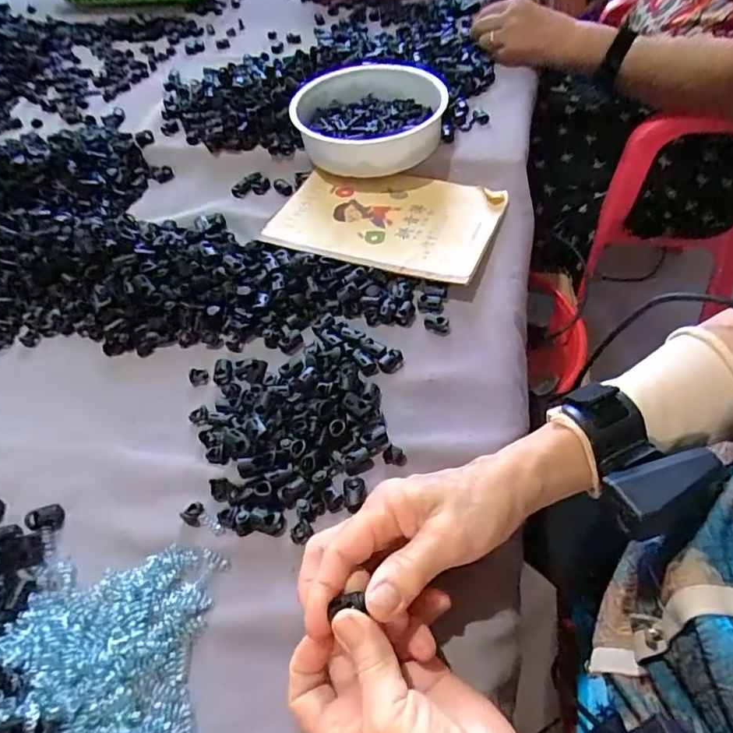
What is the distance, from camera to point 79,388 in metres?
0.433

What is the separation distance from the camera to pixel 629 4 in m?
0.900

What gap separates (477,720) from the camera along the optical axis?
22.5cm

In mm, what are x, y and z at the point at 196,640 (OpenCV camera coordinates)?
(-96, 157, 296)

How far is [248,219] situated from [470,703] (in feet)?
1.516

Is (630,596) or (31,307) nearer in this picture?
(630,596)

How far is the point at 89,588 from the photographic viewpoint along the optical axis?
1.048 ft

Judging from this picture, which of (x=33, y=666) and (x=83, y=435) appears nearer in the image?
(x=33, y=666)

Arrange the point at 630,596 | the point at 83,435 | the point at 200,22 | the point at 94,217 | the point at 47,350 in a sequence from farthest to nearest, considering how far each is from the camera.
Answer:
1. the point at 200,22
2. the point at 94,217
3. the point at 47,350
4. the point at 83,435
5. the point at 630,596

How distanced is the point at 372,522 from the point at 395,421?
0.376ft

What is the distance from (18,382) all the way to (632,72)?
771 millimetres

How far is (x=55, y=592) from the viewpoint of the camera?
0.321m

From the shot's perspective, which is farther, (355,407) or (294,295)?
(294,295)

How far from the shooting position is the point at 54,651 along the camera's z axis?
29.3 cm

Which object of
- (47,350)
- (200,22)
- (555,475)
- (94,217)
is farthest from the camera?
(200,22)

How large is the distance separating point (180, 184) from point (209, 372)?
0.959 feet

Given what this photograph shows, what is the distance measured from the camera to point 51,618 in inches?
12.15

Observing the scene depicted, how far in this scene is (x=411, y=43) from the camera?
67.2 cm

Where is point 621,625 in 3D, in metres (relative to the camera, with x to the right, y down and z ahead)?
(0.168, 0.170, 0.322)

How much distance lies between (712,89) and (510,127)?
10.33 inches

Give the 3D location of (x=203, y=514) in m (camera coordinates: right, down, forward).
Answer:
(-0.105, 0.097, 0.340)

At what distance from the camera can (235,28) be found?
80.2 centimetres

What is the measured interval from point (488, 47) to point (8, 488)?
28.16 inches
